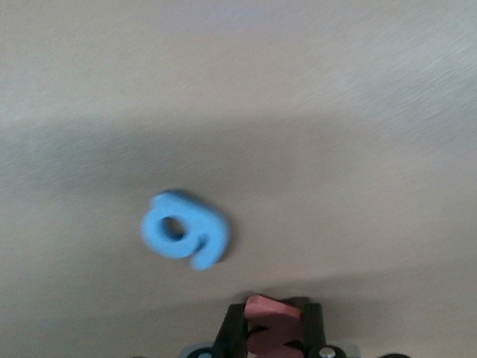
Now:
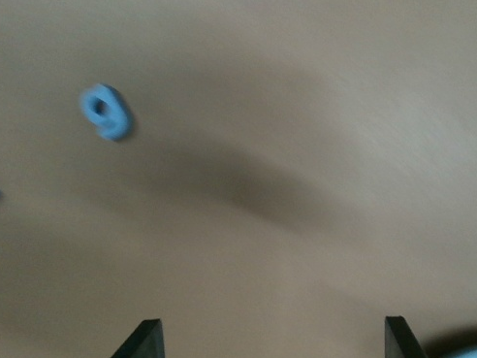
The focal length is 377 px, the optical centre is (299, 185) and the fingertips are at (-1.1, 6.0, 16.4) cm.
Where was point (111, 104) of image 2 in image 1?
[187, 212]
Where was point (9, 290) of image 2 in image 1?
out of view
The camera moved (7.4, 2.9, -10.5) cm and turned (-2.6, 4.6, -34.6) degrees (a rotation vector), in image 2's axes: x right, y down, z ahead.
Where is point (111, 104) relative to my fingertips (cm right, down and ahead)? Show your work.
Match in image 1: (187, 212)
Lens distortion: small
Corrected for the turn = (187, 212) rotated by (2.6, -4.6, 34.6) degrees = (164, 117)
Shift in x = 164 - 111 = 53 px
Pixels from centre = 164 - 299 = -135 px
Depth = (focal length × move right - pixels from centre × move ahead) / shift = (377 × 7.4 - (-135) × (-10.5)) / 53 = (2789.8 - 1417.5) / 53 = 1372.3 / 53 = 25.9 cm
Right of the camera = (x - centre x) × depth / focal length = (111 - 299) × 25.9 / 377 = -12.9 cm
Down from the camera = (y - centre y) × depth / focal length = (104 - 185) × 25.9 / 377 = -5.6 cm
From the fingertips = (right, down, depth) - fingertips = (-12.9, -5.6, 25.9) - (-1.1, 6.0, 16.4) = (-11.8, -11.6, 9.5) cm
If I closed now, would that point be between the fingertips? no
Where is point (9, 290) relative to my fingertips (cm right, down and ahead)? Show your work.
Match in image 1: out of view, so can't triangulate
Estimated depth ≈ 28.8 cm
Right of the camera ≈ -22.5 cm
Down from the camera ≈ 8.1 cm
From the fingertips = (right, down, depth) - fingertips = (-22.5, 8.1, 28.8) - (-1.1, 6.0, 16.4) = (-21.4, 2.1, 12.4) cm
If I closed now, would that point be between the fingertips? no
